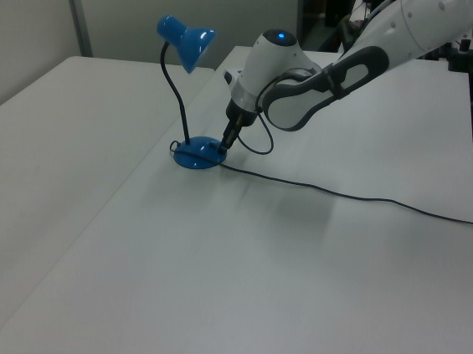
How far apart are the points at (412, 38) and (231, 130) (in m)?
0.453
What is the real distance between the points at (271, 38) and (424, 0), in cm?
29.3
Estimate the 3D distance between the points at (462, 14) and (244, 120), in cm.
49.4
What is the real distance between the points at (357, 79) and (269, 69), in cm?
19.8
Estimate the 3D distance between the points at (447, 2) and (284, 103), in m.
0.322
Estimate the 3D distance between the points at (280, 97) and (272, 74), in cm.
9.2
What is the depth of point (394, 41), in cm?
89.7
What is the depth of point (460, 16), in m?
0.838
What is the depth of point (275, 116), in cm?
101.7
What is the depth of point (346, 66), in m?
0.926
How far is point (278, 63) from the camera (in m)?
1.048
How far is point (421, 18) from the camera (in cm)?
86.2
